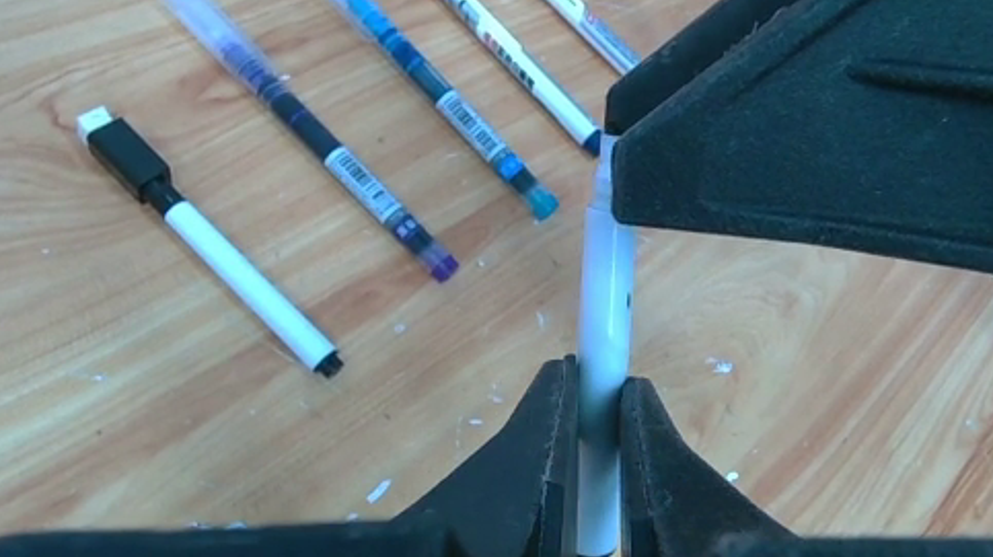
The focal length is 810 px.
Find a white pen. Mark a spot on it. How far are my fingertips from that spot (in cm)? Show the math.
Where the fingertips would meet: pixel (600, 388), depth ≈ 14.9 cm
White pen: pixel (124, 153), depth ≈ 24.4 cm
Ahead = object depth − fingertip depth = 24.4 − 14.9 = 9.5 cm
Right of the fingertips ≈ -14.6 cm
Down from the fingertips ≈ -6.0 cm
Straight-line distance = √(ahead² + right² + down²) = √(9.5² + (-14.6)² + (-6.0)²) = 18.4 cm
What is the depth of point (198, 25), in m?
0.279
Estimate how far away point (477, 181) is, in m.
0.305
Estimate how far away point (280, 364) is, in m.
0.248
